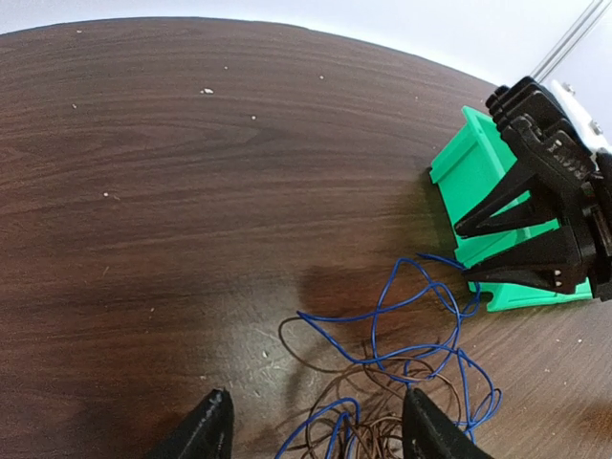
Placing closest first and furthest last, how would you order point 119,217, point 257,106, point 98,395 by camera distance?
point 98,395 < point 119,217 < point 257,106

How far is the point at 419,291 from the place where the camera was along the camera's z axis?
0.793ft

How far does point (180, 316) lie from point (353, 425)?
0.125 metres

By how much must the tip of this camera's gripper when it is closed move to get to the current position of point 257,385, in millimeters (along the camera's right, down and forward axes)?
(-34, 32, 78)

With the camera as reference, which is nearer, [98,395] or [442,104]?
[98,395]

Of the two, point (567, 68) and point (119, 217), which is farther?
point (567, 68)

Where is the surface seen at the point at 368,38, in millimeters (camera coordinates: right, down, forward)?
(94, -345, 477)

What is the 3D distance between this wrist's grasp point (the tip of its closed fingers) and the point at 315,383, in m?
0.096

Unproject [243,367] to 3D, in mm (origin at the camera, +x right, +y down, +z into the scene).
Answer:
(-41, 75, 173)

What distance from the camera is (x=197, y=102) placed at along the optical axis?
260mm

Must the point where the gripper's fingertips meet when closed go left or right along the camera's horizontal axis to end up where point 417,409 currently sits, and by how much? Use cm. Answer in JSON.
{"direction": "right", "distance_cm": 2.8}

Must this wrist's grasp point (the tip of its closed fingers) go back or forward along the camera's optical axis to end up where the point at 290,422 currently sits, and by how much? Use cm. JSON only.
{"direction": "forward", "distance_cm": 7.3}

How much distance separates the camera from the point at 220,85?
281mm

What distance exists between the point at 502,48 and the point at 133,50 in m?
0.694

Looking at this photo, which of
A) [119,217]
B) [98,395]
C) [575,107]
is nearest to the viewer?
[575,107]

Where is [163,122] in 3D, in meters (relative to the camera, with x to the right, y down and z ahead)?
(-0.126, -0.097, 0.237)

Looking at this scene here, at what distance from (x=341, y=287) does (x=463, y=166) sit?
0.550 ft

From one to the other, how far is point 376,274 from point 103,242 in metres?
0.193

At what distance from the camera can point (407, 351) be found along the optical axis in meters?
0.213

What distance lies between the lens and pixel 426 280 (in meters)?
0.250

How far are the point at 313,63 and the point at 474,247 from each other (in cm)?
28.0

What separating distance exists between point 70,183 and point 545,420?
45.8 cm

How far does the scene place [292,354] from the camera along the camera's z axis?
0.614 feet

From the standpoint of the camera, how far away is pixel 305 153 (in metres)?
0.271

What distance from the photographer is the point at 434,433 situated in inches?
2.53

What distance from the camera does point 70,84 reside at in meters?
0.223
